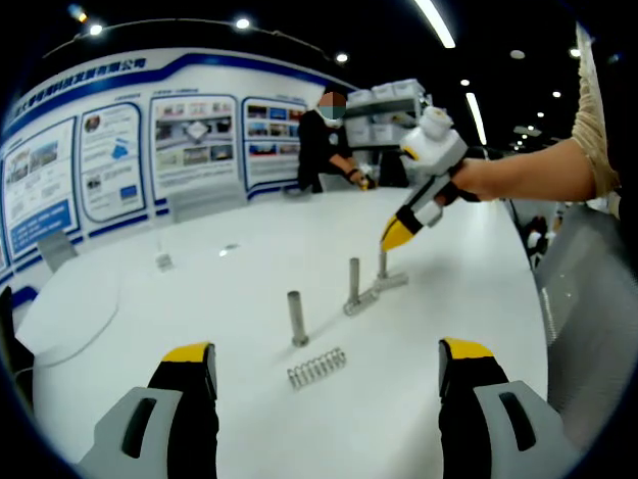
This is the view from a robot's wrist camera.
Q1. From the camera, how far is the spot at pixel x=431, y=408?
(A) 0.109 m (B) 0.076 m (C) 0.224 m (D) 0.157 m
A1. (A)

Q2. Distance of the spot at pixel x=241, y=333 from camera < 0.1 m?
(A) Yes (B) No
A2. (B)

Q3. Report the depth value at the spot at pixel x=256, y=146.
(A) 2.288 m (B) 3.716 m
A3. (A)

